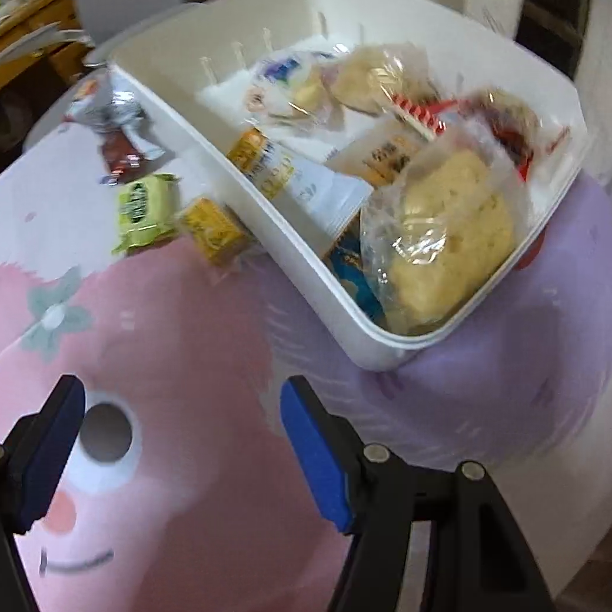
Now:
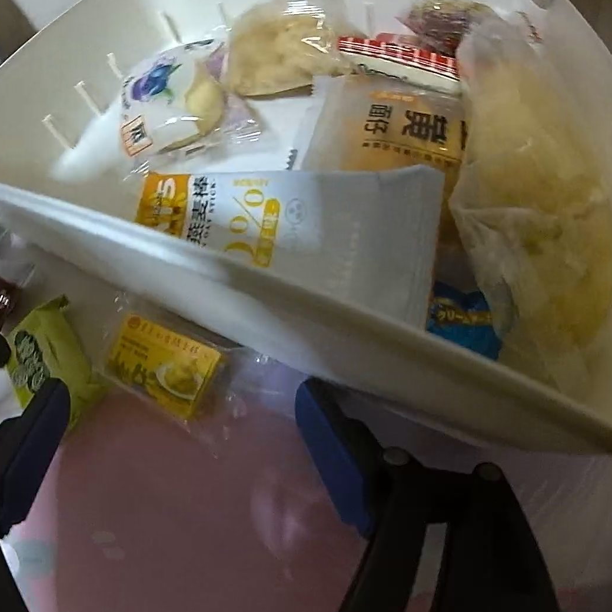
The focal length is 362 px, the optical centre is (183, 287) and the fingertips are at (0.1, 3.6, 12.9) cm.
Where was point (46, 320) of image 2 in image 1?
[157, 183]
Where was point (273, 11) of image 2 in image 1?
[378, 57]
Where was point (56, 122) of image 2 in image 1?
[210, 63]
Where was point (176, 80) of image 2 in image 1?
[295, 77]
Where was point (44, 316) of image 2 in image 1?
[156, 180]
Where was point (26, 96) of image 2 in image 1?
[195, 37]
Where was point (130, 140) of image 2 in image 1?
[251, 100]
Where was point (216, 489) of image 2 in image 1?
[203, 303]
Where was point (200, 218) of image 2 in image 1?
[261, 162]
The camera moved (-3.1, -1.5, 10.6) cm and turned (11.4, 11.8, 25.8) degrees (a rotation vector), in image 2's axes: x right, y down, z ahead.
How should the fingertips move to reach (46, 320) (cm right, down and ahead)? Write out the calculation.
Same point in image 1: (157, 183)
Lens distortion: too large to triangulate
Depth ≈ 16.5 cm
Right of the camera ≈ -6.6 cm
Down from the camera ≈ 1.6 cm
From the fingertips = (right, down, depth) - fingertips = (-6.6, 1.6, 16.5) - (0.1, 3.6, 12.9) = (-6.7, -2.0, 3.6) cm
Between the fingers? no
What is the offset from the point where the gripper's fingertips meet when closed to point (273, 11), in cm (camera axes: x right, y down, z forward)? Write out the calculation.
Same point in image 1: (378, 57)
Lens distortion: too large to triangulate
Depth ≈ 16.3 cm
Right of the camera ≈ 5.3 cm
Down from the camera ≈ -16.3 cm
From the fingertips = (right, down, depth) - fingertips = (5.3, -16.3, 16.3) - (0.1, 3.6, 12.9) = (5.2, -19.9, 3.4) cm
Between the fingers? no
